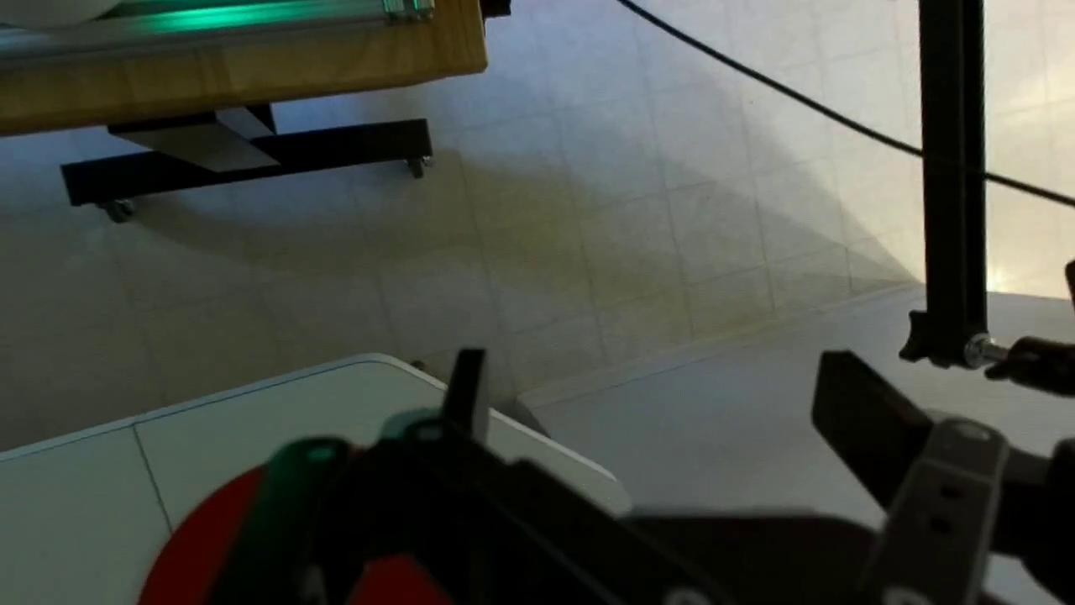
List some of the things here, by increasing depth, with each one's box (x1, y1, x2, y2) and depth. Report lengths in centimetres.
- wooden workbench: [0, 0, 487, 134], 43.1 cm
- red round object: [139, 466, 451, 605], 58.9 cm

